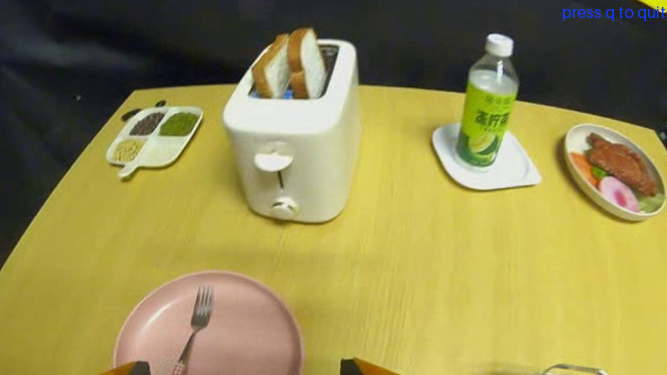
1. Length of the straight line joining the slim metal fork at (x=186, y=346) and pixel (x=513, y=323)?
~346 millimeters
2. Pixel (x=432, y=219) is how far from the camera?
~465 millimeters
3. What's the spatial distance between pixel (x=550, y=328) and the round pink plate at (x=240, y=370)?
~335 millimeters
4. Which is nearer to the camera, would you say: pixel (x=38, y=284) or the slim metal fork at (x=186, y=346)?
the slim metal fork at (x=186, y=346)
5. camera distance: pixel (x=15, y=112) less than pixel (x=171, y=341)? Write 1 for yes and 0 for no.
0
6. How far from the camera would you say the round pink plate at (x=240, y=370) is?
~319 millimeters
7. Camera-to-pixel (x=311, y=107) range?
~379 millimeters
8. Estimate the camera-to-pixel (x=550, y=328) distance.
~344 millimeters
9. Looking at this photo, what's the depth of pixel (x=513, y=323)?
~354 millimeters
